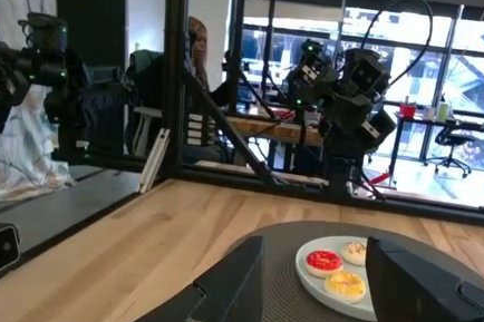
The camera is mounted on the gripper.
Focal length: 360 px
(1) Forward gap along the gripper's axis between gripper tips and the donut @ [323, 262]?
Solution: 31.1 centimeters.
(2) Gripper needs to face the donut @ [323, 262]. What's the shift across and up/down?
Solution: 3.6 centimeters right, then 19.0 centimeters down.
